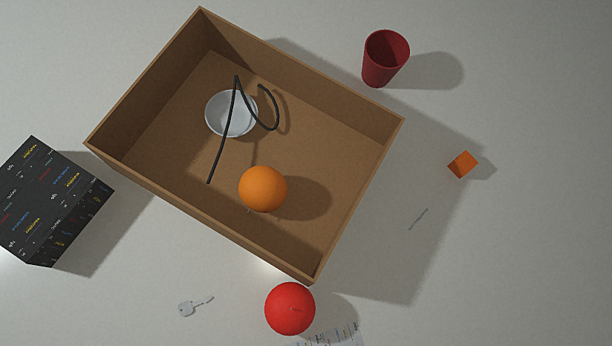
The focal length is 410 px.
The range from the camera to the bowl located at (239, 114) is 763 millimetres.
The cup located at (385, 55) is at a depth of 800 millimetres.
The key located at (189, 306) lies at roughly 657 millimetres from the camera.
